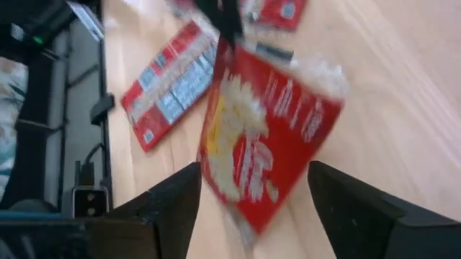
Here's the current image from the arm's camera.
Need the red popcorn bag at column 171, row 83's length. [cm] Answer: 15.8
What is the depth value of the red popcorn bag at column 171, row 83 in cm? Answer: 29.5
